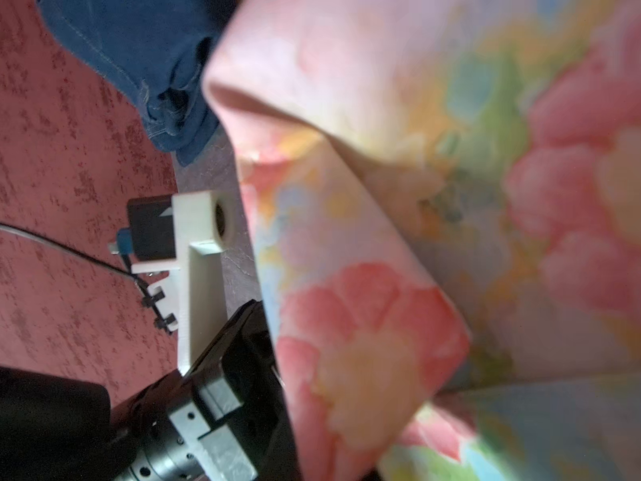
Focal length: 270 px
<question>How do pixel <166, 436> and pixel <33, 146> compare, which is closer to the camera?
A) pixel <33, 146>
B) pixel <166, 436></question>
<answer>B</answer>
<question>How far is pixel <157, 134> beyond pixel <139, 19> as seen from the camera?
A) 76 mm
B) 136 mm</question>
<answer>B</answer>
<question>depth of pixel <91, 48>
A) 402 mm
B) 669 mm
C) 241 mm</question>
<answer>C</answer>
